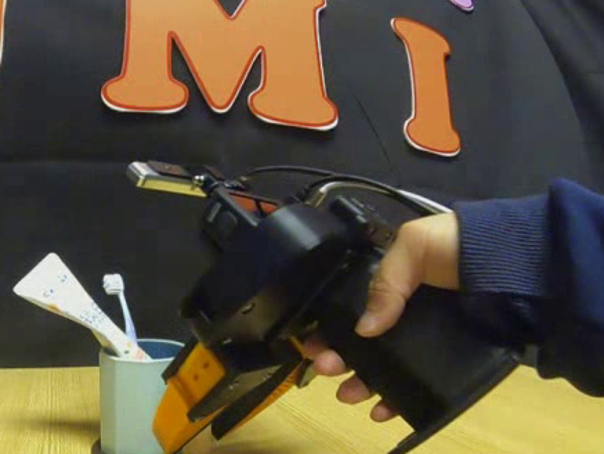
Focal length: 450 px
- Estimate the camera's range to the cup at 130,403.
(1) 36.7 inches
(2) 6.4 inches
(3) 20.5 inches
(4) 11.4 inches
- (4) 11.4 inches
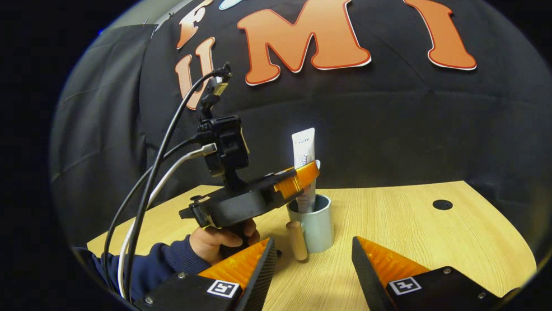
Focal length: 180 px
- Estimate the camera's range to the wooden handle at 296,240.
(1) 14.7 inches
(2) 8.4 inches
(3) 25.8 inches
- (2) 8.4 inches
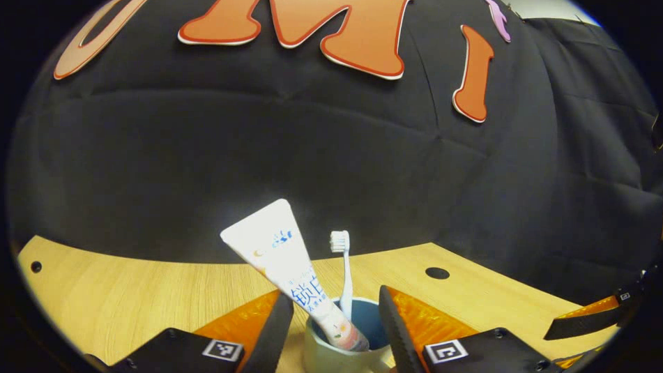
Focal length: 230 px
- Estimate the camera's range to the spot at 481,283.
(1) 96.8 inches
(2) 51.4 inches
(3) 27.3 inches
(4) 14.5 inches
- (4) 14.5 inches
